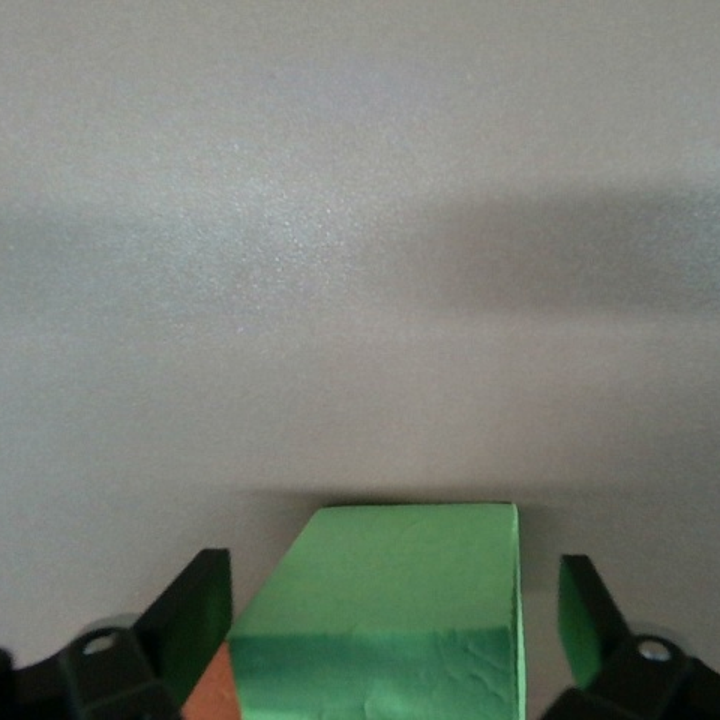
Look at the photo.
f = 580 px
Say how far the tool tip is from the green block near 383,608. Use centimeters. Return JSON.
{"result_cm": 4.2}

